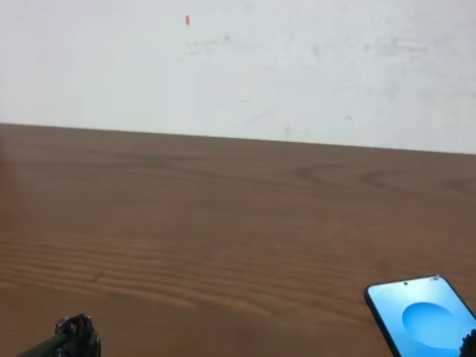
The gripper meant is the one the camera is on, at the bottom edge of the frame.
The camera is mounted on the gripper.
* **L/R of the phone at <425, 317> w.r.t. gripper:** right
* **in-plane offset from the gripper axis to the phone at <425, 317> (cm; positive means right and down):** [11.6, 14.0]
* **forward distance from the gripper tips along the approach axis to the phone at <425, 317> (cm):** 17.6
